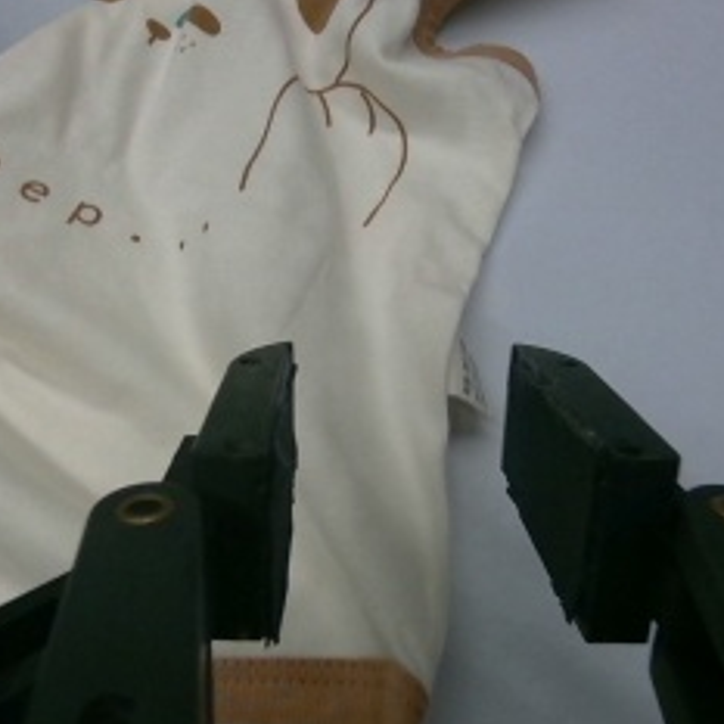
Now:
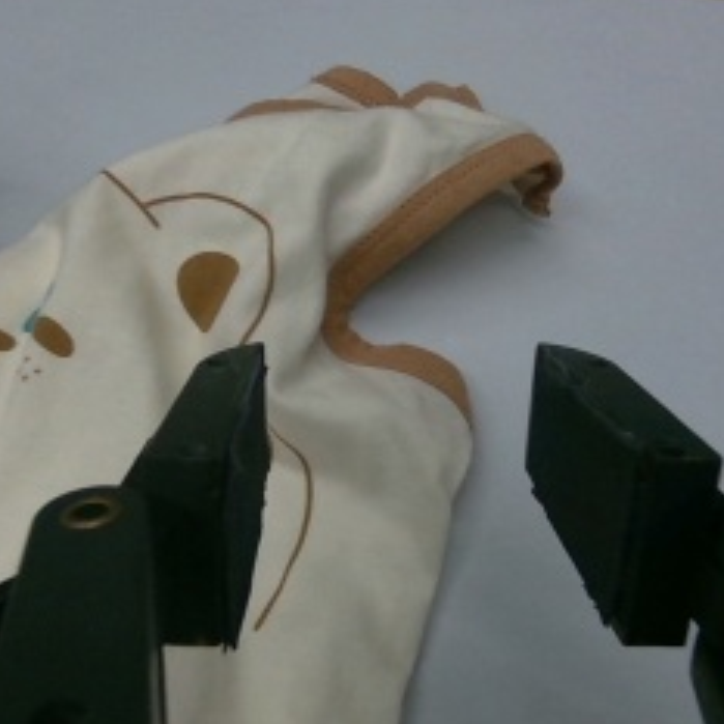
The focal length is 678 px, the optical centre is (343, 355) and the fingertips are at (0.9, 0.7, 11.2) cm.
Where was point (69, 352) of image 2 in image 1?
[217, 31]
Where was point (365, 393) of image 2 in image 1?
[452, 65]
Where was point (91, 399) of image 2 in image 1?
[235, 63]
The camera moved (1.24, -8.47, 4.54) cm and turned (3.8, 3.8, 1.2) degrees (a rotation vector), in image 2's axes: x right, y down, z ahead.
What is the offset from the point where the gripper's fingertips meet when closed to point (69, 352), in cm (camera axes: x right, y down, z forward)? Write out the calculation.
Match in image 1: (217, 31)
Lens distortion: small
With the camera's turn undone = (217, 31) rotated by (-3.8, -3.8, -1.2) degrees = (168, 83)
Shift in y = 83 - 352 = -269 px
Pixels from centre = 83 - 355 = -272 px
Depth = (focal length × move down - pixels from centre × move ahead) / shift = (678 × (-8.47) - (-272) × 4.54) / (-269) = (-5742.66 - (-1234.88)) / (-269) = -4507.78 / (-269) = 16.8 cm
Right of the camera = (x - centre x) × depth / focal length = (69 - 343) × 16.8 / 678 = -6.8 cm
Down from the camera = (y - centre y) × depth / focal length = (352 - 355) × 16.8 / 678 = -0.1 cm
From the fingertips = (right, down, depth) - fingertips = (-6.8, -0.1, 16.8) - (0.9, 0.7, 11.2) = (-7.7, -0.8, 5.6) cm
Would the fingertips close on that exact spot? no
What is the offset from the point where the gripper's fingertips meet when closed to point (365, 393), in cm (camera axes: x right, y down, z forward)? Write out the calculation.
Match in image 1: (452, 65)
Lens distortion: small
With the camera's turn undone = (452, 65) rotated by (-3.8, -3.8, -1.2) degrees = (399, 117)
Shift in y = 117 - 393 = -276 px
Pixels from centre = 117 - 355 = -238 px
Depth = (focal length × move down - pixels from centre × move ahead) / shift = (678 × (-8.47) - (-238) × 4.54) / (-276) = (-5742.66 - (-1080.52)) / (-276) = -4662.14 / (-276) = 16.9 cm
Right of the camera = (x - centre x) × depth / focal length = (365 - 343) × 16.9 / 678 = 0.5 cm
Down from the camera = (y - centre y) × depth / focal length = (393 - 355) × 16.9 / 678 = 0.9 cm
From the fingertips = (right, down, depth) - fingertips = (0.5, 0.9, 16.9) - (0.9, 0.7, 11.2) = (-0.4, 0.2, 5.7) cm
Would the fingertips close on that exact spot? no
